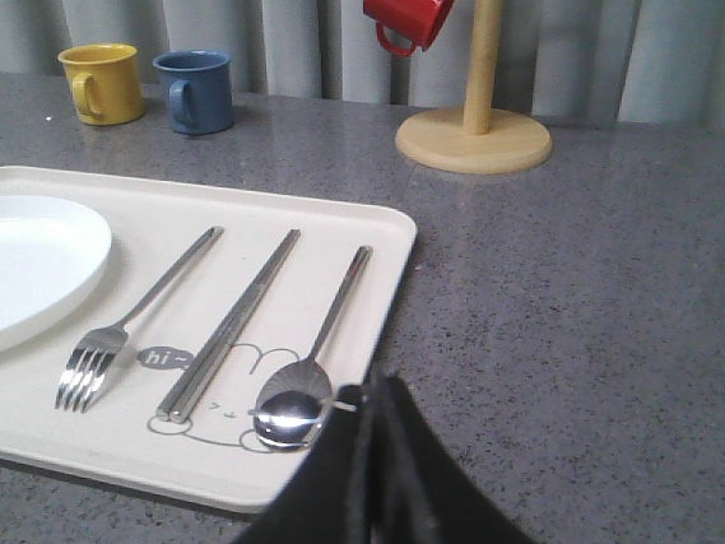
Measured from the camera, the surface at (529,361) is 34.6 cm away.
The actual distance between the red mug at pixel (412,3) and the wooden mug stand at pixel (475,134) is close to 13.8 cm.
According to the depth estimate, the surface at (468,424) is 30.7 cm from the camera.
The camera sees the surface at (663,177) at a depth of 54.4 cm.
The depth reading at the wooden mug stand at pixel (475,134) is 60.0 cm.
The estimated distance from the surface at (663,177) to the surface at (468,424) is 35.2 cm.
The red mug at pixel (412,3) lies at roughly 52.4 cm from the camera.
